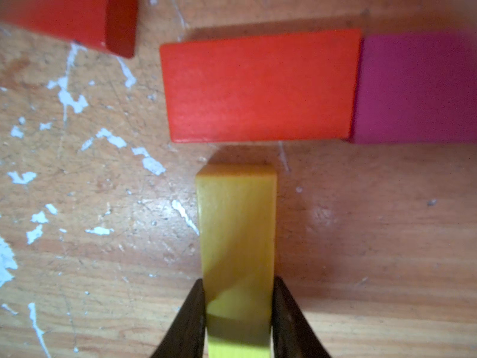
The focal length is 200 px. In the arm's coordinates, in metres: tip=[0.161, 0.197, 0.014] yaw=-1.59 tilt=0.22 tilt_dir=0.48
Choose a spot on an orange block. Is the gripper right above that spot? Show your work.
Orange block: at (272, 87)
Going straight down, the gripper lands at: (240, 289)
Error right in the image ~ 0.010 m
Error up in the image ~ 0.081 m
Image right, in the arm's axes = (cos(yaw), sin(yaw)) = (cos(-1.59), sin(-1.59)) = (-0.019, -1.000)
Image up, in the arm's axes = (-sin(yaw), cos(yaw)) = (1.000, -0.019)
Move = error right * image right + error up * image up = 0.010 * (-0.019, -1.000) + 0.081 * (1.000, -0.019) = (0.081, -0.012) m
Target = tip + move = (0.161, 0.197) + (0.081, -0.012) = (0.242, 0.185) m
Distance to move = sqrt(0.081**2 + (-0.012)**2) = 0.082 m
Lined up (within 0.02 m)? 0.082 >= 0.02, so no
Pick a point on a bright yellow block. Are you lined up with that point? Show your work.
Bright yellow block: at (236, 189)
Going straight down, the gripper lands at: (240, 289)
Error right in the image ~ 0.000 m
Error up in the image ~ 0.051 m
Image right, in the arm's axes = (cos(yaw), sin(yaw)) = (cos(-1.59), sin(-1.59)) = (-0.019, -1.000)
Image up, in the arm's axes = (-sin(yaw), cos(yaw)) = (1.000, -0.019)
Move = error right * image right + error up * image up = 0.000 * (-0.019, -1.000) + 0.051 * (1.000, -0.019) = (0.051, -0.001) m
Target = tip + move = (0.161, 0.197) + (0.051, -0.001) = (0.212, 0.196) m
Distance to move = sqrt(0.051**2 + (-0.001)**2) = 0.051 m
Lined up (within 0.02 m)? 0.051 >= 0.02, so no
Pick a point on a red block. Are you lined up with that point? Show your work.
Red block: at (97, 23)
Going straight down, the gripper lands at: (240, 289)
Error right in the image ~ -0.043 m
Error up in the image ~ 0.098 m
Image right, in the arm's axes = (cos(yaw), sin(yaw)) = (cos(-1.59), sin(-1.59)) = (-0.019, -1.000)
Image up, in the arm's axes = (-sin(yaw), cos(yaw)) = (1.000, -0.019)
Move = error right * image right + error up * image up = -0.043 * (-0.019, -1.000) + 0.098 * (1.000, -0.019) = (0.099, 0.041) m
Target = tip + move = (0.161, 0.197) + (0.099, 0.041) = (0.260, 0.238) m
Distance to move = sqrt(0.099**2 + 0.041**2) = 0.107 m
Lined up (within 0.02 m)? 0.107 >= 0.02, so no
